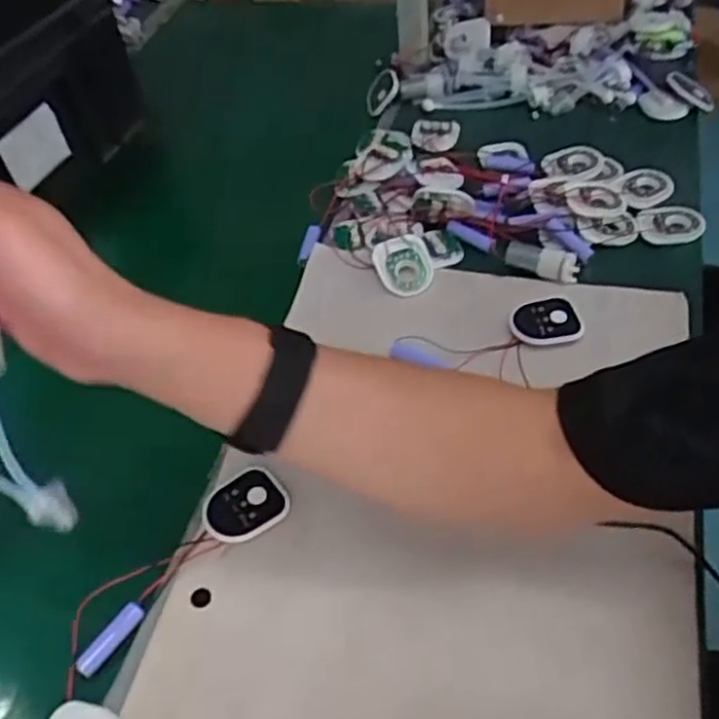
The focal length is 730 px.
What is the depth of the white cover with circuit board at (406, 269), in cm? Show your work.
Edges: (391, 238), (416, 295)
Actual size: about 5.5 cm
Size in pixels = sqrt((416 - 391)^2 + (295 - 238)^2) = 62 px
Distance = focal length * actual size / size in pixels = 730 * 5.5 / 62 = 64.8 cm
